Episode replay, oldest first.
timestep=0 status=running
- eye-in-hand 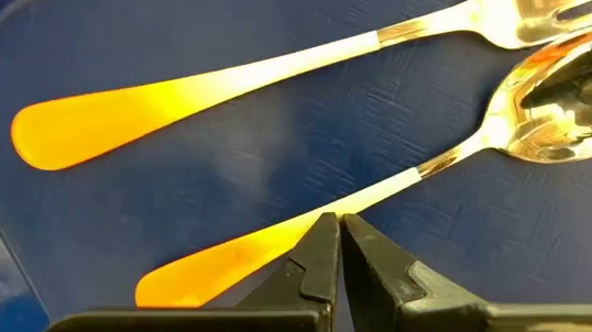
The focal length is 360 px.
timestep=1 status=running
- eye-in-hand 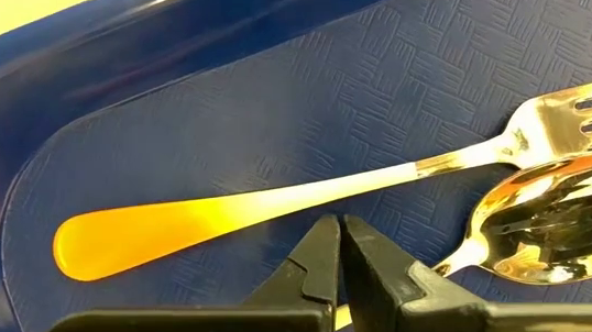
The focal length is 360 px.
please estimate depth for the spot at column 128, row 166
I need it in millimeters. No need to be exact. 123 millimeters.
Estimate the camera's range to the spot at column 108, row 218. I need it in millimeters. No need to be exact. 121 millimeters.
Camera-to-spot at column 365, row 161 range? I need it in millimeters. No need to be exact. 120 millimeters.
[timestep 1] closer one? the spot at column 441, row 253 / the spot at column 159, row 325 The spot at column 159, row 325.
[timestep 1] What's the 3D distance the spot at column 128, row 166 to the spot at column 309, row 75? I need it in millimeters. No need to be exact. 69 millimeters.
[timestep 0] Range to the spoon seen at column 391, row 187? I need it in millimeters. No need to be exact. 120 millimeters.
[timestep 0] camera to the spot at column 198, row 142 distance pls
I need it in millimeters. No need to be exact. 120 millimeters.
